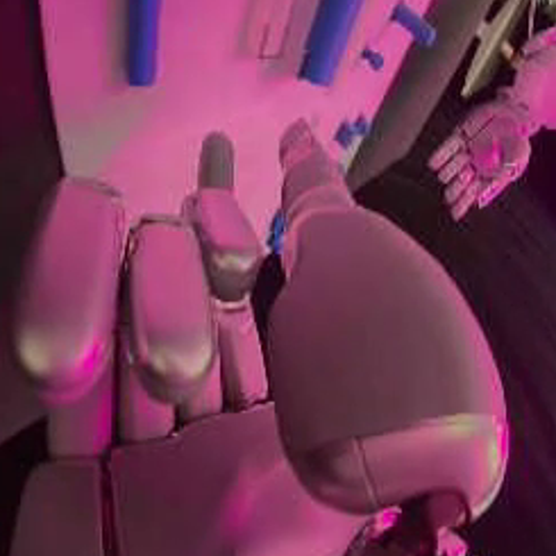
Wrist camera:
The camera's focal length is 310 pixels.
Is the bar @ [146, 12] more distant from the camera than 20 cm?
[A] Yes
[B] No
[B]

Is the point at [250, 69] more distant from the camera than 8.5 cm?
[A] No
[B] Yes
[B]

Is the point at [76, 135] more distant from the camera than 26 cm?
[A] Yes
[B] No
[B]

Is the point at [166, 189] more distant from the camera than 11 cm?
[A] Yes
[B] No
[A]

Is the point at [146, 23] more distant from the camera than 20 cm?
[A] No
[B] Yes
[A]

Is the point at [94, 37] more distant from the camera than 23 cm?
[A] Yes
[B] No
[B]

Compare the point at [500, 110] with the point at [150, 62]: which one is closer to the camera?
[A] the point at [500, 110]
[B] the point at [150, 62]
[B]

